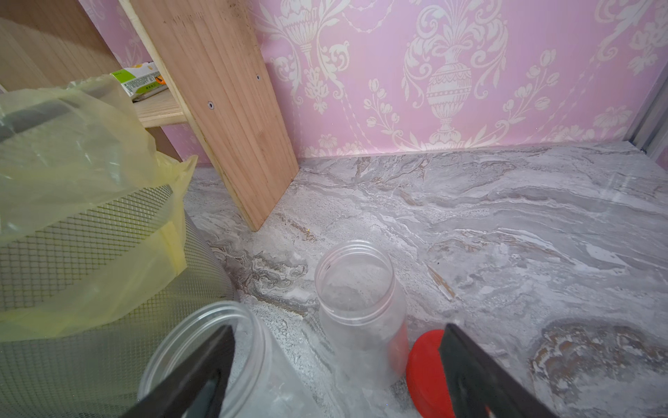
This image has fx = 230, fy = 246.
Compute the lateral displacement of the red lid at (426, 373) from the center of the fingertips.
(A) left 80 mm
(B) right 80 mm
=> B
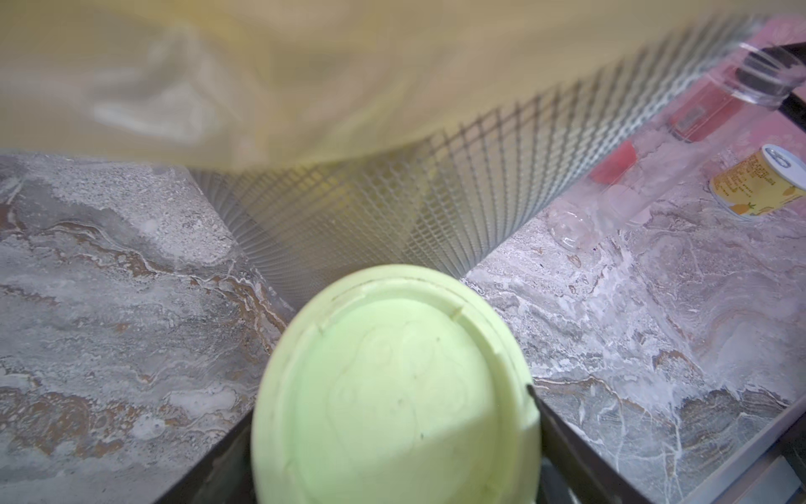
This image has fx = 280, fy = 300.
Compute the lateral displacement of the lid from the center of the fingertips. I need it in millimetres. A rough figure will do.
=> Left 2 mm.
